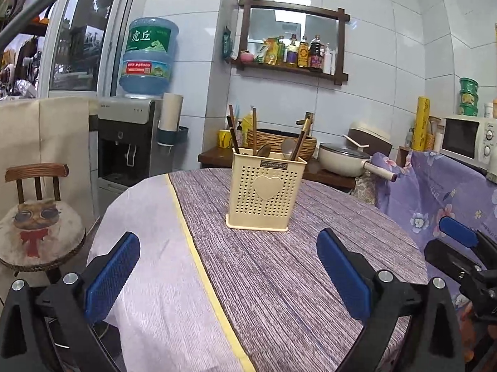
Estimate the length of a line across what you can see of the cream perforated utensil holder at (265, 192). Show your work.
Actual size: about 13.3 cm
Opposite edges: (230, 187), (296, 195)
Apparent size = sqrt((296 - 230)^2 + (195 - 187)^2) = 66 px
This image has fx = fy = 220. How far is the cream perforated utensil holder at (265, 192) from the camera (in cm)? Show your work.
Distance = focal length * actual size / apparent size = 220 * 13.3 / 66 = 44.3 cm
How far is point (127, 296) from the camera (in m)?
0.224
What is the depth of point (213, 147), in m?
1.311
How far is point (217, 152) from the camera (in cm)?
117.7
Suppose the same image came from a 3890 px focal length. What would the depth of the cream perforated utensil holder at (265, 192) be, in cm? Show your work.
Distance = focal length * actual size / apparent size = 3890 * 13.3 / 66 = 783.9 cm
